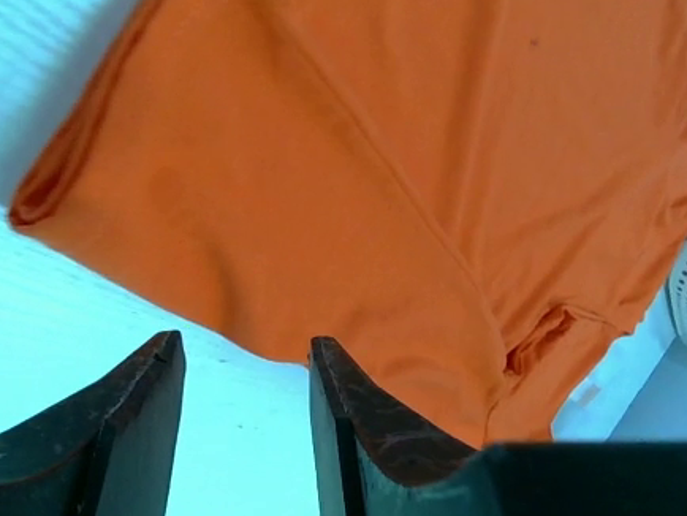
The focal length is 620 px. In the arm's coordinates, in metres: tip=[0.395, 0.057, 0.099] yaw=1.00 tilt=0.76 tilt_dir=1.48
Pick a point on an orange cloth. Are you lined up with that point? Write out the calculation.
Orange cloth: pixel (417, 127)
Going straight down, the gripper lands at: (114, 247)
Offset right in the picture ≈ 0.157 m
Offset up in the picture ≈ 0.001 m
Picture right, in the arm's axes = (cos(yaw), sin(yaw)) = (cos(1.00), sin(1.00)) = (0.540, 0.841)
Picture up, in the arm's axes = (-sin(yaw), cos(yaw)) = (-0.841, 0.540)
Move = offset right * picture right + offset up * picture up = 0.157 * (0.540, 0.841) + 0.001 * (-0.841, 0.540) = (0.084, 0.133) m
New position = tip + move = (0.395, 0.057) + (0.084, 0.133) = (0.479, 0.190) m
Length of the move = sqrt(0.084^2 + 0.133^2) = 0.157 m
Lined up (within 0.02 m)? 0.157 >= 0.02, so no
